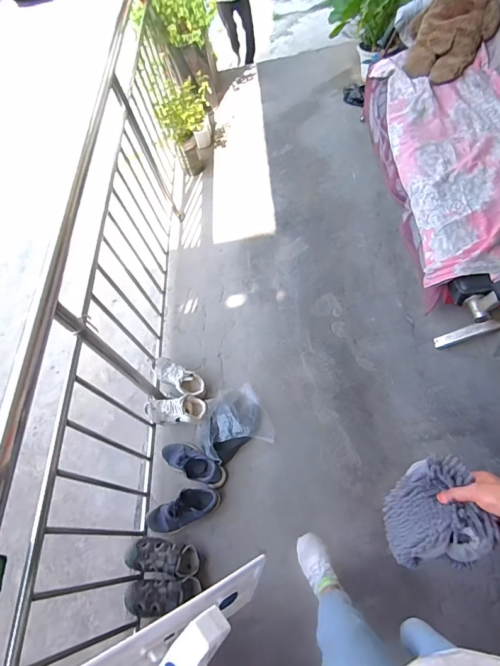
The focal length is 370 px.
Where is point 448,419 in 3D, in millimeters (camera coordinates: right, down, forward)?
(750, 327, 1410)

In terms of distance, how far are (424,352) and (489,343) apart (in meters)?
0.240

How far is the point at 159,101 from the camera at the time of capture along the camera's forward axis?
6.807 feet

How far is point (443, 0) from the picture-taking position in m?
1.759

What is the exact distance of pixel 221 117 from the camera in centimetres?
249.6

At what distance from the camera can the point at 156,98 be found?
204.5cm

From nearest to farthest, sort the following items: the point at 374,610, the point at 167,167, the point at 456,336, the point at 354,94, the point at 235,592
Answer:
the point at 235,592
the point at 374,610
the point at 456,336
the point at 167,167
the point at 354,94

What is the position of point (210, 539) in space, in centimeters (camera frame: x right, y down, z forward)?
(-14.3, 75.2, 135.8)

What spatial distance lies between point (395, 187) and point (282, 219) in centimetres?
58.6

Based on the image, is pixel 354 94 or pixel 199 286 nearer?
pixel 199 286

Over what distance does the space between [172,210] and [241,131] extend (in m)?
0.803

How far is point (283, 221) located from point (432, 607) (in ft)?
5.769

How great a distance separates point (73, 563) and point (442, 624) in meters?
1.950

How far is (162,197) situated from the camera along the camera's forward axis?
1.961m

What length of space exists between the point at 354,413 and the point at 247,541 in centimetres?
62.7

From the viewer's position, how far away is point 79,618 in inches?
81.68

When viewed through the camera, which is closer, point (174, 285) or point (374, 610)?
point (374, 610)

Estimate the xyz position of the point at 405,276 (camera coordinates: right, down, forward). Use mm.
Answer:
(717, -260, 1727)

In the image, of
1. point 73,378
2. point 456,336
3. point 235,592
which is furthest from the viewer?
point 456,336

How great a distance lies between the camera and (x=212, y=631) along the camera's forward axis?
56.6 cm

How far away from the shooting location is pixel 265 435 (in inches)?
59.49

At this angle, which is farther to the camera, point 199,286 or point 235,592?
point 199,286

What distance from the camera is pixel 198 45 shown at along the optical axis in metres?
2.178
